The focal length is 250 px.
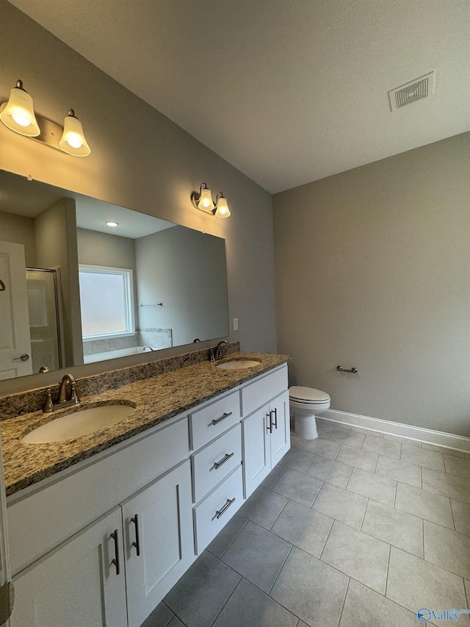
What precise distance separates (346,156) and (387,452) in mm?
2581

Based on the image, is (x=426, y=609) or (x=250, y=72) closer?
(x=426, y=609)

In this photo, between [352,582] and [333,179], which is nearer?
[352,582]

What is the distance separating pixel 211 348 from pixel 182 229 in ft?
3.06

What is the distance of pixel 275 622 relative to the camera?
3.25 feet

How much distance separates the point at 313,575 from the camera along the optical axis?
1157mm

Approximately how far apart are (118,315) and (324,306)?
2.02 metres

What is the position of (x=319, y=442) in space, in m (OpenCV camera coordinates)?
(0.78, 1.19, 2.26)

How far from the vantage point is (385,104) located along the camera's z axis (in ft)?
5.29

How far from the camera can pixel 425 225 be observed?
2094 mm

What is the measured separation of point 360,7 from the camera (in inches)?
42.8

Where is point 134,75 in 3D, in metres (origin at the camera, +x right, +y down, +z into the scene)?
(-0.55, -1.30, 1.35)

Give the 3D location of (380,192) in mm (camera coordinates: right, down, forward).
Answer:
(1342, -1115, 2262)

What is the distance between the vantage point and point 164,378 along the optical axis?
1492 mm

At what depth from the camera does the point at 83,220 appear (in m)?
1.25

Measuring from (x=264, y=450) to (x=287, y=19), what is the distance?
2.33 metres

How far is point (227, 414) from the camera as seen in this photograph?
51.3 inches

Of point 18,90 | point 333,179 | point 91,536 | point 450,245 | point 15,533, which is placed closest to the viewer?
point 15,533

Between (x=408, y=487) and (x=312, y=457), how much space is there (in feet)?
2.14

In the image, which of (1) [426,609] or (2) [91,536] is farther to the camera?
(1) [426,609]

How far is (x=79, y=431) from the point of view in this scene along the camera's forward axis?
3.46ft

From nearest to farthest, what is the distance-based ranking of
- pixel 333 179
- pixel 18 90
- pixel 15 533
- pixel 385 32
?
pixel 15 533, pixel 18 90, pixel 385 32, pixel 333 179

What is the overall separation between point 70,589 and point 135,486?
273 mm
